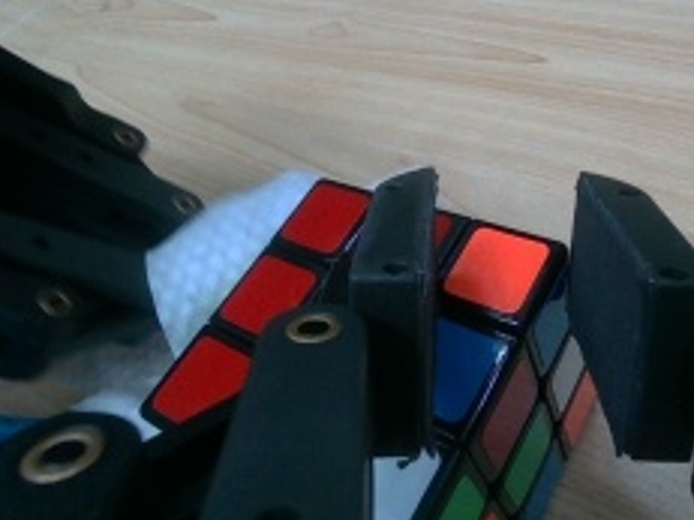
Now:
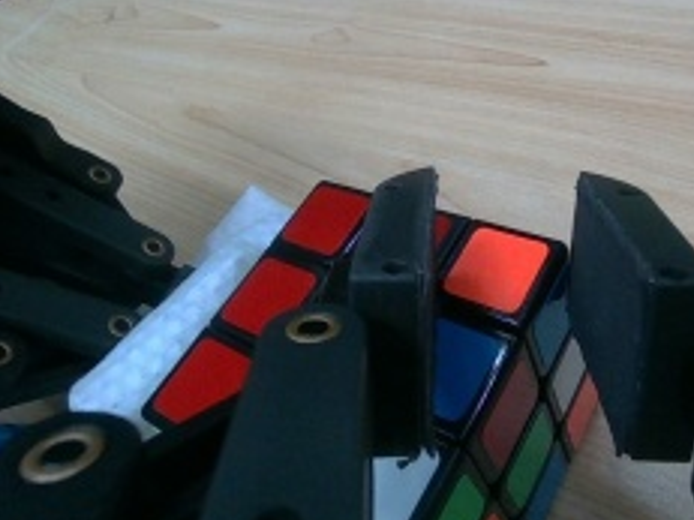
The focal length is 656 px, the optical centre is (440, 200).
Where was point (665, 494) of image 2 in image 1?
[662, 493]
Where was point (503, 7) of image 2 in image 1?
[502, 2]
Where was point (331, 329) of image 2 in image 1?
on the gripper
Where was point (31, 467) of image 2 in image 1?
on the gripper
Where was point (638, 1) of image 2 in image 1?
out of view
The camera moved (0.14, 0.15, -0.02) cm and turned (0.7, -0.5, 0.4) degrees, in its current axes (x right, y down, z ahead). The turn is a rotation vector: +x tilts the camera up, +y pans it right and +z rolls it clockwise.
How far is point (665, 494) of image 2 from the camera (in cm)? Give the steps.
Match in image 1: (662, 493)
Lens distortion: small
Corrected for the turn = (662, 493) rotated by (-0.7, 0.5, -0.4) degrees = (672, 502)
Parallax in y = 502 - 494 = 8 px, too small to triangulate
Depth ~ 13.1 cm
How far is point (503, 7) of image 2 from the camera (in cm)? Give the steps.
Match in image 1: (502, 2)
Lens distortion: small
Corrected for the turn = (502, 2) rotated by (-0.7, 0.5, -0.4) degrees = (506, 10)
Parallax in x = 506 - 503 = 3 px, too small to triangulate
Depth ~ 26.2 cm
